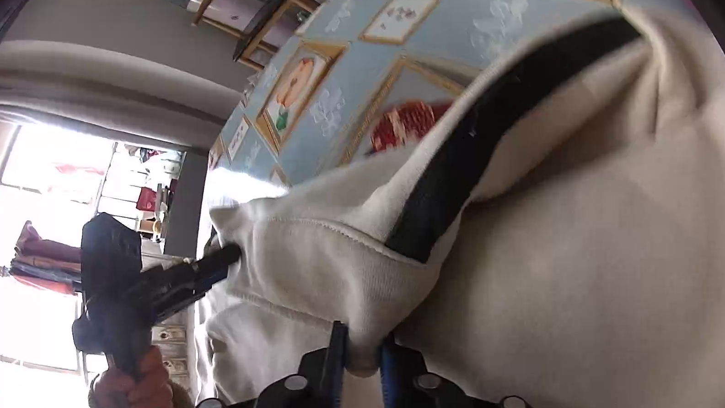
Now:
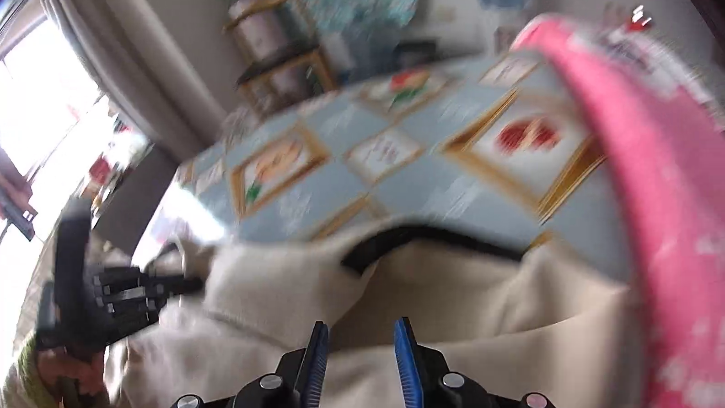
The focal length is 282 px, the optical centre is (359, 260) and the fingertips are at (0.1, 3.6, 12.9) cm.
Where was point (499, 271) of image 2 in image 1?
[630, 59]
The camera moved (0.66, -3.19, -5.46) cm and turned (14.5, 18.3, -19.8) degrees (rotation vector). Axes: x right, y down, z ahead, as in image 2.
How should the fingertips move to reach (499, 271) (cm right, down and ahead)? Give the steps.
Same point in image 1: (630, 59)
Lens distortion: too large to triangulate
Estimated depth ~ 14.8 cm
Right of the camera ~ 8.0 cm
Down from the camera ~ 0.6 cm
Offset = (right, down, depth) - fingertips = (8.0, 0.6, 14.8) - (0.1, 3.6, 12.9) = (7.9, -3.0, 1.9) cm
Is that point where the fingertips would close? no
